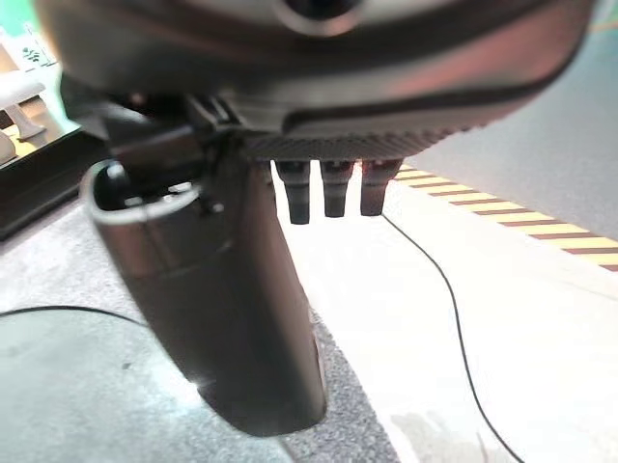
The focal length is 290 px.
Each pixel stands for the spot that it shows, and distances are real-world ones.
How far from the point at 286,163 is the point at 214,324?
7.3 centimetres

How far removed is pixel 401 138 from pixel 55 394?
1.965 feet

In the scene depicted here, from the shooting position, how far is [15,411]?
421 mm

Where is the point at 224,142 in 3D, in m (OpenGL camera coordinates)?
(-0.015, 0.018, -0.053)

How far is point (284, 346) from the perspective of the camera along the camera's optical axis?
0.07m

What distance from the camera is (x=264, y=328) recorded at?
0.07 m

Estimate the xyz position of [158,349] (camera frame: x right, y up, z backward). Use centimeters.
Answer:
(-23.0, -17.0, -44.7)

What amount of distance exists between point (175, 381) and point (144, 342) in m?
0.10

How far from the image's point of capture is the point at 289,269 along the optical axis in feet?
0.25

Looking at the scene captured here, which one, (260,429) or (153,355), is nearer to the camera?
(260,429)

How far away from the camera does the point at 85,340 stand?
499 millimetres

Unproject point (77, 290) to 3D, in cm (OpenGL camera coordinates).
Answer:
(-47.6, -10.8, -60.0)

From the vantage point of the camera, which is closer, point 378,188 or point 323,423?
point 378,188

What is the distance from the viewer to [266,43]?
42 millimetres

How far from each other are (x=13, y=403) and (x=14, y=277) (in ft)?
1.28

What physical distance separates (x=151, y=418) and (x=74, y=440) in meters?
0.11

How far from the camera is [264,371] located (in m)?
0.07

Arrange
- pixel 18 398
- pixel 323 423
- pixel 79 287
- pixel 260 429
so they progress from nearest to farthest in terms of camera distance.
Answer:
pixel 260 429
pixel 323 423
pixel 18 398
pixel 79 287

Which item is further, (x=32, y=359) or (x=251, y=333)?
(x=32, y=359)

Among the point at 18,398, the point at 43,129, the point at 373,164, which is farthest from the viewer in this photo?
the point at 43,129

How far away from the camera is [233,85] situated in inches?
1.79

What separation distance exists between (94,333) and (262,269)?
0.59 metres

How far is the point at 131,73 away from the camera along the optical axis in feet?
0.14
